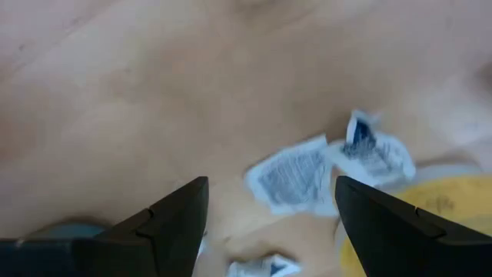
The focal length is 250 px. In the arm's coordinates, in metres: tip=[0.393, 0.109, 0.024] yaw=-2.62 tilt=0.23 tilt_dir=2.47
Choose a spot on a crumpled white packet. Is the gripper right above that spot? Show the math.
Crumpled white packet: pixel (292, 176)
Where the gripper would land: (263, 153)
Gap right in the image ≈ 0.016 m
Gap up in the image ≈ -0.015 m
Image right, in the arm's axes = (cos(yaw), sin(yaw)) = (cos(-2.62), sin(-2.62)) = (-0.867, -0.498)
Image up, in the arm's axes = (-sin(yaw), cos(yaw)) = (0.498, -0.867)
Move = gap right * image right + gap up * image up = 0.016 * (-0.867, -0.498) + (-0.015) * (0.498, -0.867) = (-0.021, 0.005) m
Goal = tip + move = (0.393, 0.109) + (-0.021, 0.005) = (0.372, 0.114) m
Length of the move = sqrt((-0.021)^2 + 0.005^2) = 0.022 m
Lined up (within 0.02 m)? 0.022 >= 0.02, so no
